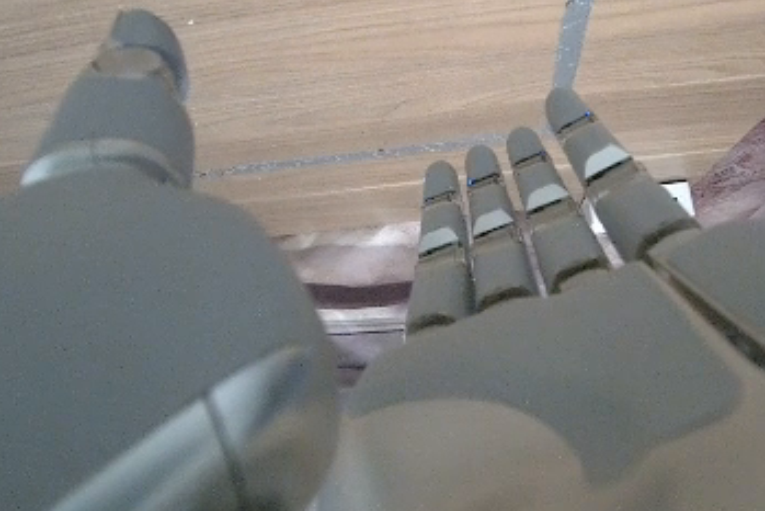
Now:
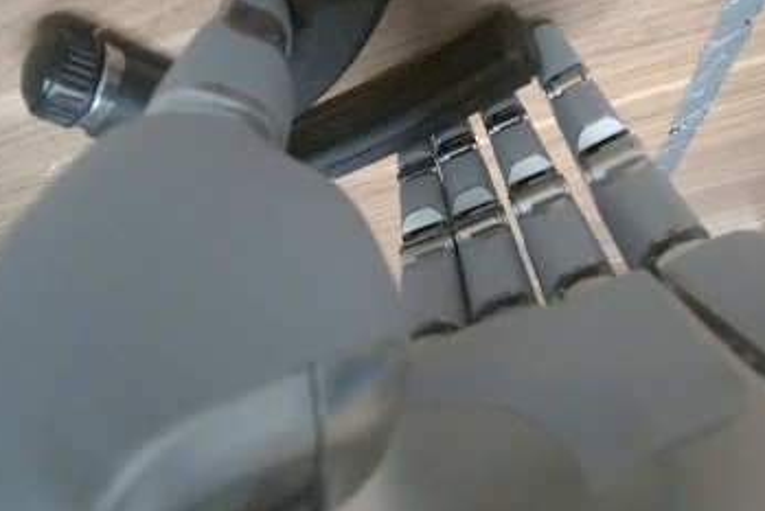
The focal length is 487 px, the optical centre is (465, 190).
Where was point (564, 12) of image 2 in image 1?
out of view
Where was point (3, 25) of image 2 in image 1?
out of view
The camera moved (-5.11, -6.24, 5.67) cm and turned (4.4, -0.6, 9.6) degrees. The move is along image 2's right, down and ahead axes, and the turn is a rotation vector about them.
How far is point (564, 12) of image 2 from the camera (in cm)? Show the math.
In image 1: out of view, so can't triangulate
Depth ≈ 14.2 cm
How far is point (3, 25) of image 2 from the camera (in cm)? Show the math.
In image 1: out of view, so can't triangulate
Depth ≈ 10.3 cm
